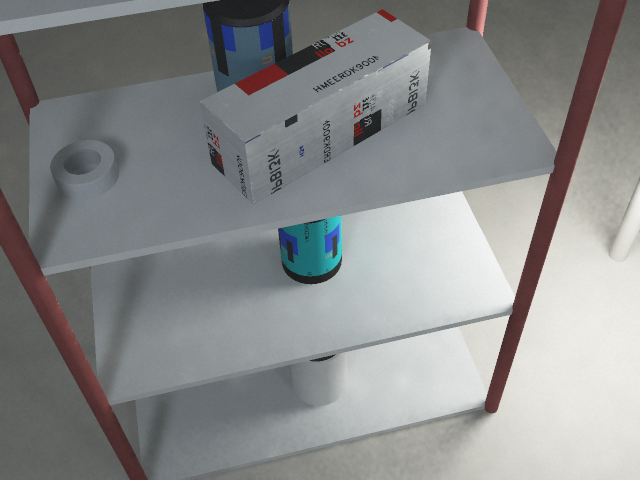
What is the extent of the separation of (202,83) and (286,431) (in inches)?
18.54

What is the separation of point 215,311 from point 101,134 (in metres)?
0.239

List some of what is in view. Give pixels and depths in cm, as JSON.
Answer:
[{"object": "can", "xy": [246, 37], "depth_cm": 63.5}]

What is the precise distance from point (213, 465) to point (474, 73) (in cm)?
57.1

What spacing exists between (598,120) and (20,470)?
1.088 m

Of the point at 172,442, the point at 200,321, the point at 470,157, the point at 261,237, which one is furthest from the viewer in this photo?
the point at 172,442

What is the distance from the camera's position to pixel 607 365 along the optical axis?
104.2 cm

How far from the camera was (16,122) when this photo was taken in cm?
140.3

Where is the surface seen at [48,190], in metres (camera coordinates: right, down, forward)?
(-0.236, -0.043, 0.660)

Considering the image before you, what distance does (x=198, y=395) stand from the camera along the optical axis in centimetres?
102.1

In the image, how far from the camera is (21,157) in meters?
1.343

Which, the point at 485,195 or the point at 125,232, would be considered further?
the point at 485,195

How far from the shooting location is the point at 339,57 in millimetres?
650

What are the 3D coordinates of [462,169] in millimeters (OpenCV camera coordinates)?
(124, -61, 662)

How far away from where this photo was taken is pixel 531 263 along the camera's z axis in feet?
2.491

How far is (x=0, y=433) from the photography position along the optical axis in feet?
3.292

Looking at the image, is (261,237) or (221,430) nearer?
(261,237)

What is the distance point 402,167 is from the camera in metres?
0.666
